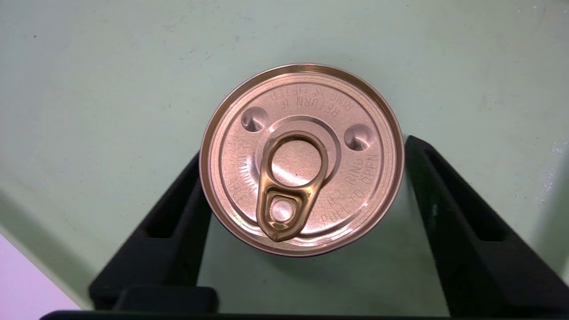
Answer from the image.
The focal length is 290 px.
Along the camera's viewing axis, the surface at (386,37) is 13.1 cm out.
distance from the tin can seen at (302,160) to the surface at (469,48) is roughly 9.8 cm
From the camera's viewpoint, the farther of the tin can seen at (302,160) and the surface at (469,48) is the surface at (469,48).
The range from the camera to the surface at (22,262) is 12.9 cm.
